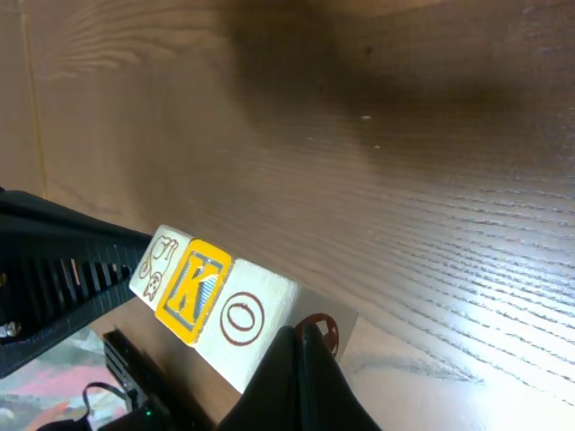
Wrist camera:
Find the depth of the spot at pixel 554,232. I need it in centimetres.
15.8 cm

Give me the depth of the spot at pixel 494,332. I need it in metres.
0.182 m

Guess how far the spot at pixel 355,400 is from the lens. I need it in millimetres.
61 mm

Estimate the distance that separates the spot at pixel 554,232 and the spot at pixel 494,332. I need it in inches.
2.2 in

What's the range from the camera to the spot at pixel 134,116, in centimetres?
46.0 cm

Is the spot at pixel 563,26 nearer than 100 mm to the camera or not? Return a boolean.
false

